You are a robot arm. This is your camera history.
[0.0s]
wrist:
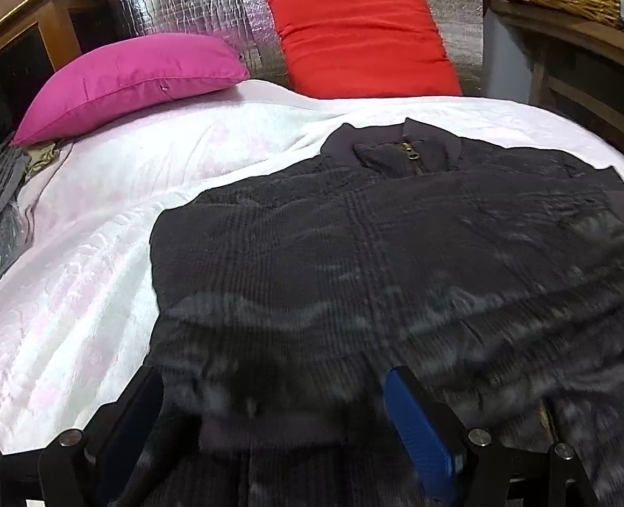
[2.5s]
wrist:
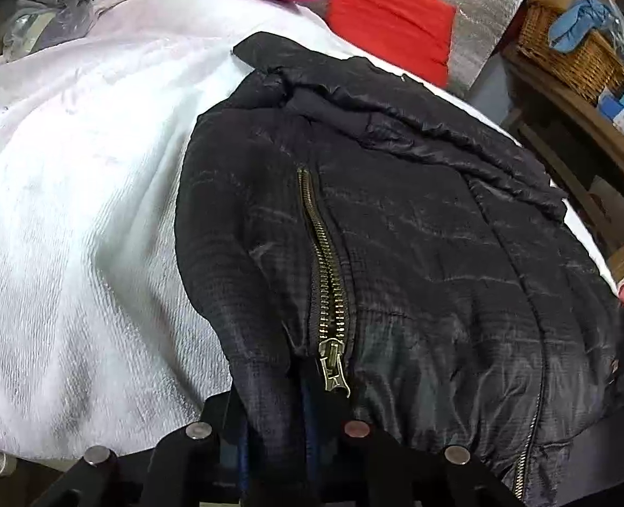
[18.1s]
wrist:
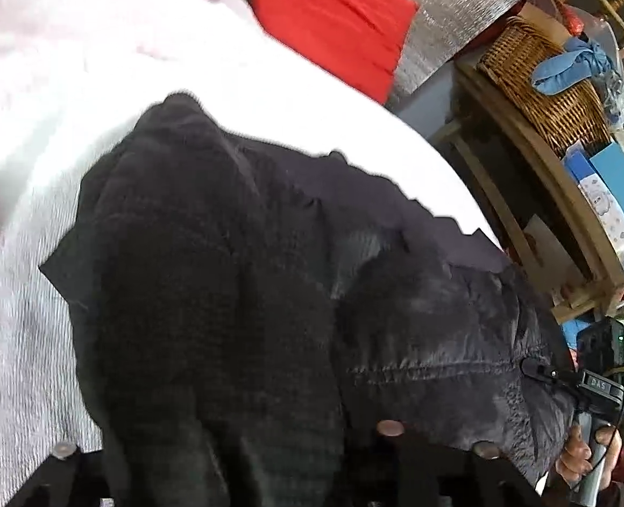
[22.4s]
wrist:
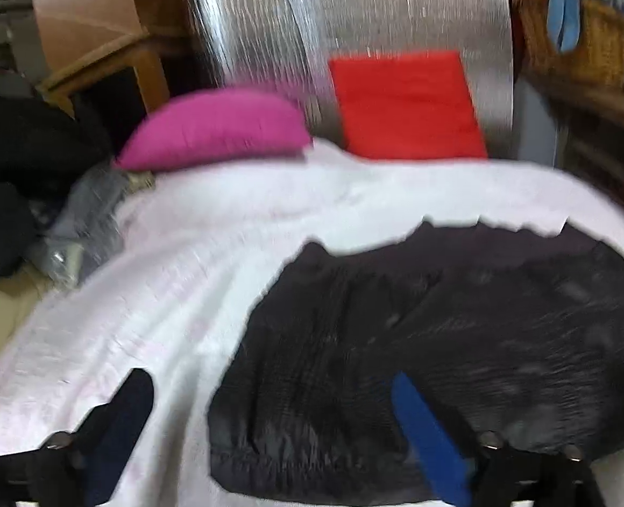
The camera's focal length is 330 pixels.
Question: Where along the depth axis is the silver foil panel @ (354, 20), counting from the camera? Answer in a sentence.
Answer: The silver foil panel @ (354, 20) lies at roughly 81.3 centimetres from the camera.

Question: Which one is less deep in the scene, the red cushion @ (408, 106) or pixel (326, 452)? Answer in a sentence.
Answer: The nearer to the camera, of the red cushion @ (408, 106) and pixel (326, 452), is pixel (326, 452).

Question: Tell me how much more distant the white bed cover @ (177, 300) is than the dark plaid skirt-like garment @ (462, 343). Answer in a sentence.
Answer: The white bed cover @ (177, 300) sits deeper in the scene than the dark plaid skirt-like garment @ (462, 343), by 18.5 centimetres.

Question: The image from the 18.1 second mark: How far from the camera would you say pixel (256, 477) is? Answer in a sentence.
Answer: The camera sees pixel (256, 477) at a depth of 6.2 centimetres.

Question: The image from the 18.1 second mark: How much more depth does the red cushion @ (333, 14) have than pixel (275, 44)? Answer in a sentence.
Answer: With pixel (275, 44) set to zero depth, the red cushion @ (333, 14) sits at 11.7 centimetres.

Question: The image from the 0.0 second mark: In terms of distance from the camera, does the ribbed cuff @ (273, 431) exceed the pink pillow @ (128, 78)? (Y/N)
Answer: N.

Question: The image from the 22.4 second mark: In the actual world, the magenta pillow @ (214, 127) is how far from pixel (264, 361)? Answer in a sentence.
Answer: As the crow flies, the magenta pillow @ (214, 127) to pixel (264, 361) is 49.0 centimetres.

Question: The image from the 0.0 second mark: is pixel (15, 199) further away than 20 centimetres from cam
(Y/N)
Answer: Y.

